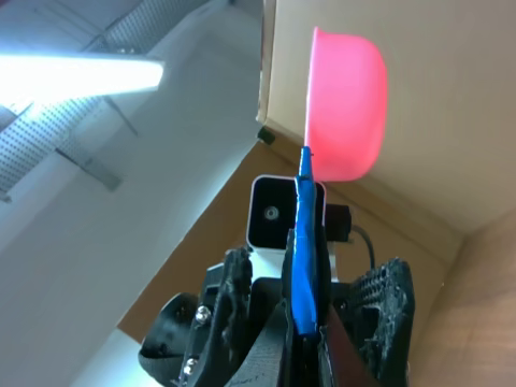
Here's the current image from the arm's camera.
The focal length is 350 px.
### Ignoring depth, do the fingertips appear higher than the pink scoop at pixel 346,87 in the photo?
no

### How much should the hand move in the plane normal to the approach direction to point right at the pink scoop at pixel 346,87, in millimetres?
right 16, up 52

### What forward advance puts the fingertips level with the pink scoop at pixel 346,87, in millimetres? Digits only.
70

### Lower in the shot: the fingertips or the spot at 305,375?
the spot at 305,375

